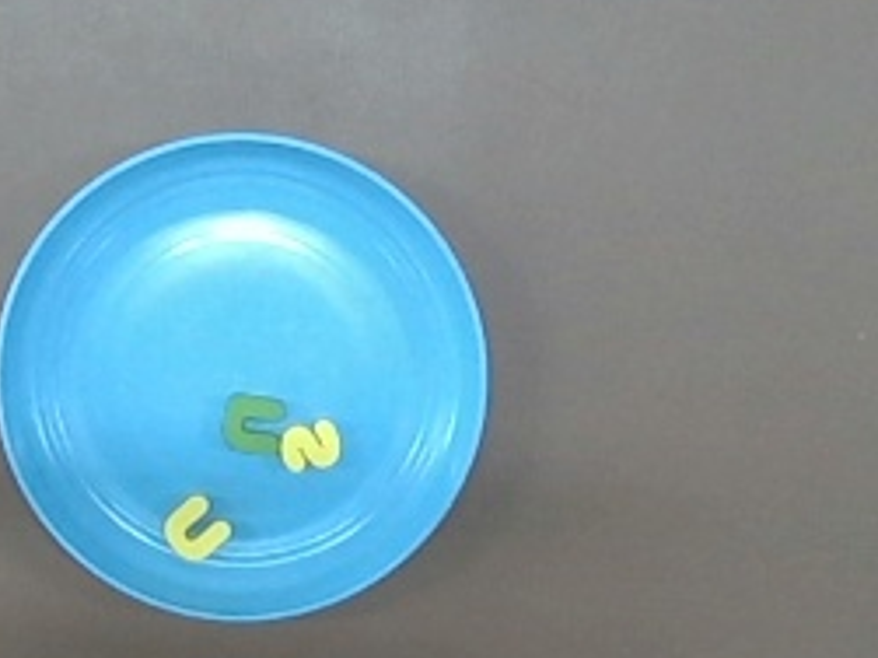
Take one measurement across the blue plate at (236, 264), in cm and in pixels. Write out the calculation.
True span ≈ 19.6 cm
Edge pixels: (239, 134), (239, 617)
Span in pixels = 617 − 134 = 483 px
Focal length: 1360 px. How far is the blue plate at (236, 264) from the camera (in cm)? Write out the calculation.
Distance from the camera = focal length × true span ÷ span in pixels = 1360 × 19.6 ÷ 483 = 55.2 cm
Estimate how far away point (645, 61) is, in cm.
54.9
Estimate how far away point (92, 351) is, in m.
0.560
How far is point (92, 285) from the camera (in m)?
0.554
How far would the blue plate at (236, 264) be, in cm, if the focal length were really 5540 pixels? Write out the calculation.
Distance from the camera = focal length × true span ÷ span in pixels = 5540 × 19.6 ÷ 483 = 224.8 cm
